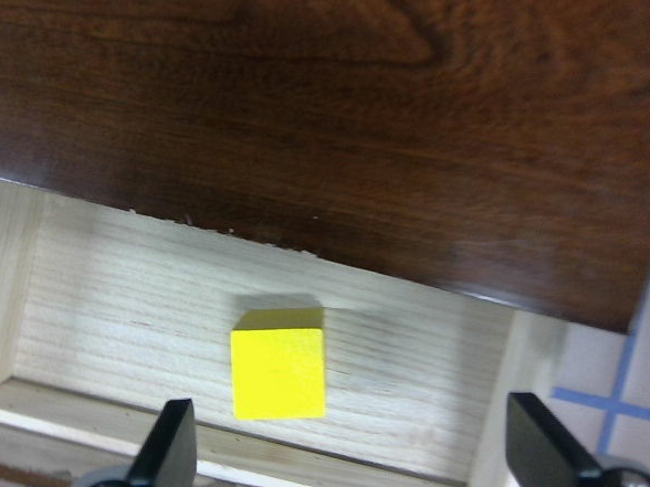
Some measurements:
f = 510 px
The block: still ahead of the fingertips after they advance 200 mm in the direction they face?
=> no
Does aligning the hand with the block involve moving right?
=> no
